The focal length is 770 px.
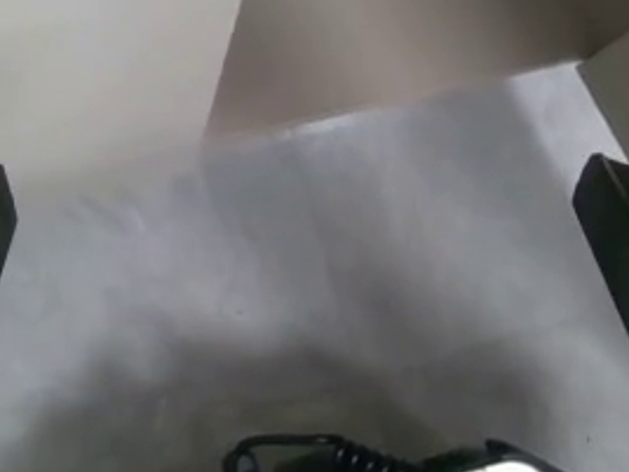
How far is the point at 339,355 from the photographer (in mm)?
748

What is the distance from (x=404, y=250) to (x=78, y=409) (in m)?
0.351

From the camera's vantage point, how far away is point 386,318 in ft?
2.508

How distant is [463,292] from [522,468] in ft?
0.925

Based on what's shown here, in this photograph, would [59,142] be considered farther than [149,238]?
No

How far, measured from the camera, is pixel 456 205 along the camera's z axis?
0.798m

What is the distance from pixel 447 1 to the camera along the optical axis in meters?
0.689

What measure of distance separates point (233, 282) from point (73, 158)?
25.6 centimetres

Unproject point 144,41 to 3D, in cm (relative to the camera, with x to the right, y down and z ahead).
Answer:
(-8.3, -9.5, 36.3)

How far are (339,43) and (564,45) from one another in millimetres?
212

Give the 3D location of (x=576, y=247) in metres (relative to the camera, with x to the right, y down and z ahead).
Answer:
(0.271, 0.012, 0.826)

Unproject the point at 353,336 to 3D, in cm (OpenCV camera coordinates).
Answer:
(3.6, 9.8, 75.4)

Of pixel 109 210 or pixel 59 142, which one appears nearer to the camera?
pixel 59 142

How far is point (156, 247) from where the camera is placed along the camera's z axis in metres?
0.720

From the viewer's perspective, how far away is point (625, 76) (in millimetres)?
669

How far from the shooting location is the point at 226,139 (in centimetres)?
62.9

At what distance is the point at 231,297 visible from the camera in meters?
0.732

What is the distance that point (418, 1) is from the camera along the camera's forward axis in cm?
68.1

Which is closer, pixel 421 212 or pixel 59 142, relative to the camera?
pixel 59 142

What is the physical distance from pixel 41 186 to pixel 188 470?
0.307 m

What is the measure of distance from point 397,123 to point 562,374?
0.999 feet
